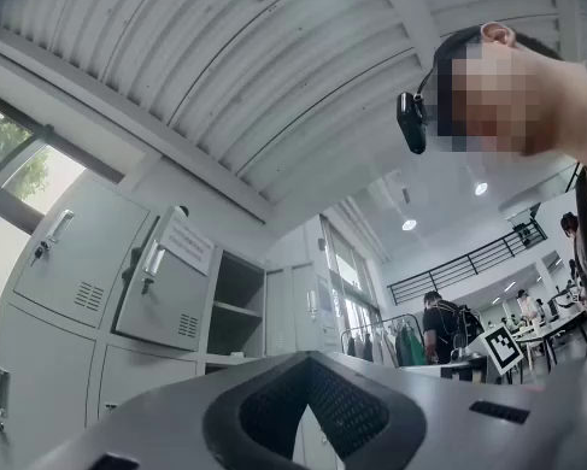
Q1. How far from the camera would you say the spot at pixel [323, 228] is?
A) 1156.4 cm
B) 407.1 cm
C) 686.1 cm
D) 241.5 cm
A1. B

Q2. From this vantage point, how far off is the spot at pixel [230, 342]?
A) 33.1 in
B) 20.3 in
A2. A

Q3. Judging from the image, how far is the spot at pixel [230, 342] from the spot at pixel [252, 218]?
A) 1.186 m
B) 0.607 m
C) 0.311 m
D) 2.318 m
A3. A

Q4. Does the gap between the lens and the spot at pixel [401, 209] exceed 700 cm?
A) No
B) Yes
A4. A

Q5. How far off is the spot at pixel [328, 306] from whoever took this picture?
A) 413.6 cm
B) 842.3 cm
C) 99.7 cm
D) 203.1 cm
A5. D

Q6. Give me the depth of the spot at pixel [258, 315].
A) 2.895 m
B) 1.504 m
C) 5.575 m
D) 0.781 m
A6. D

